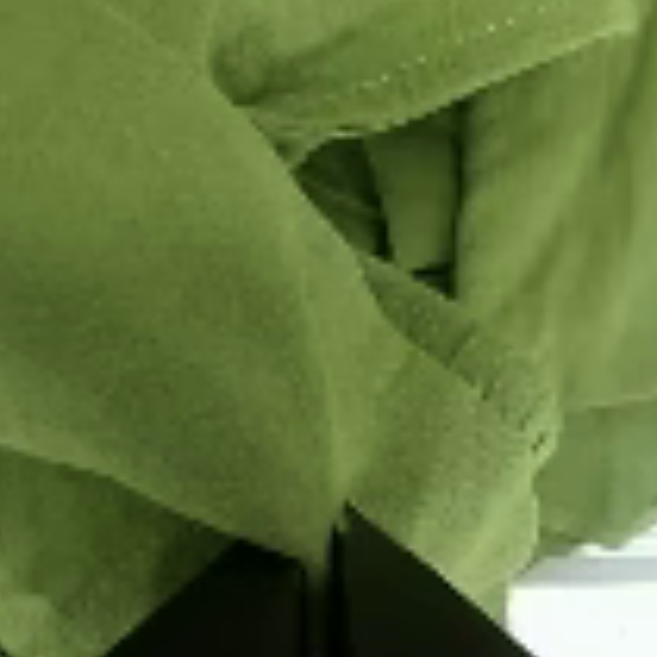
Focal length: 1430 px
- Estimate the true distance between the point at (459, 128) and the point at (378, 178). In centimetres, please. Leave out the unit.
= 2.2
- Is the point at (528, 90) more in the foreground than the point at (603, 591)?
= yep
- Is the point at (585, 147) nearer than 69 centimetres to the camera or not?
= yep
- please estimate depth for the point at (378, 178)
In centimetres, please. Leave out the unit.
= 32.4
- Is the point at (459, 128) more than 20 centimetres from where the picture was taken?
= yep
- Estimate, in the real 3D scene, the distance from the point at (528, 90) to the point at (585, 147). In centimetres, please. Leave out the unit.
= 1.7
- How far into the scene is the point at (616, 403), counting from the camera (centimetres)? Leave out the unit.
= 34.3
